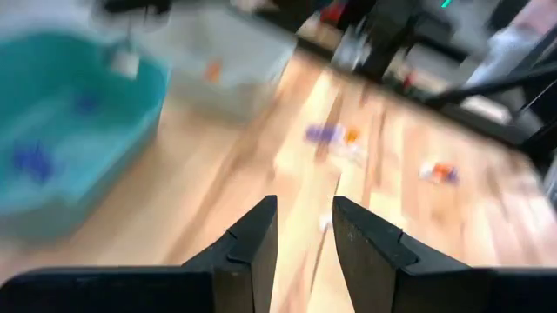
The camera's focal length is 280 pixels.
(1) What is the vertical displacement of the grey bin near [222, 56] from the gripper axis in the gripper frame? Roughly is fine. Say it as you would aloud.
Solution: up: six centimetres
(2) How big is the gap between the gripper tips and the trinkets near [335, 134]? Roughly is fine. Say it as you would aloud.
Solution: thirty-three centimetres
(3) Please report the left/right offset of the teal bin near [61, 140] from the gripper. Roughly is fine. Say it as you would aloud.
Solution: left: twenty-four centimetres
